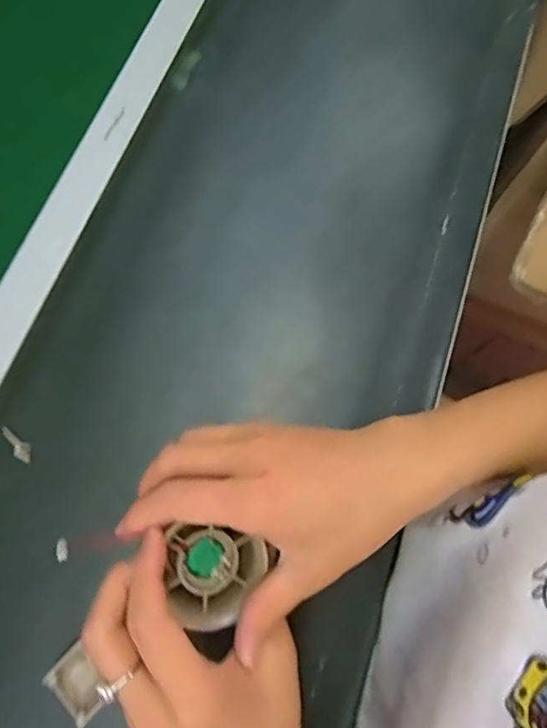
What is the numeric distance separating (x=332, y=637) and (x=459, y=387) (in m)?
0.666

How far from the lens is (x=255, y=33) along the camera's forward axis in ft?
1.528

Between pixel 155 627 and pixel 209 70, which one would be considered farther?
pixel 209 70

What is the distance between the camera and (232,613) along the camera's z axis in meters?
0.279

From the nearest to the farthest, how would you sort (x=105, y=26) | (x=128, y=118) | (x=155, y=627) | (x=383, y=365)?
(x=155, y=627) → (x=383, y=365) → (x=128, y=118) → (x=105, y=26)

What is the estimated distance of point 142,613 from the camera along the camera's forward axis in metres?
0.234

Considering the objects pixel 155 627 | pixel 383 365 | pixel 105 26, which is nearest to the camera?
pixel 155 627

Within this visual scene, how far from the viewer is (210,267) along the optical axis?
1.432 feet

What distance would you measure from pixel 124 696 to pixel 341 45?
1.662 ft

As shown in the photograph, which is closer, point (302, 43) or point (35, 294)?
point (35, 294)

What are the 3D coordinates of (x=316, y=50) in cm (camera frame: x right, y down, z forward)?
(4.0, -29.3, 46.3)

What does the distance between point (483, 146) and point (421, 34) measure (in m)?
0.133

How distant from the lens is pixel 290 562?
10.39 inches

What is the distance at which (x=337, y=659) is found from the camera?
0.362m

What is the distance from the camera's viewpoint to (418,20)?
47.7 centimetres

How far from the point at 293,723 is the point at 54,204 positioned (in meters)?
0.388

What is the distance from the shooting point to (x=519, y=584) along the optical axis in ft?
0.777

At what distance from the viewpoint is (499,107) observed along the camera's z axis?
0.453 m

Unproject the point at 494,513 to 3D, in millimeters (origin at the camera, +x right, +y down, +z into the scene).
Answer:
(103, 69, 271)

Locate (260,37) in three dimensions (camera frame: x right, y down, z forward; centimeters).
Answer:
(-1.2, -31.1, 46.5)

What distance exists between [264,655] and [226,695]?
2.8 cm

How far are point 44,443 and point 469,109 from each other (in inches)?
17.81

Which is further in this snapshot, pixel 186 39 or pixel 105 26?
pixel 105 26
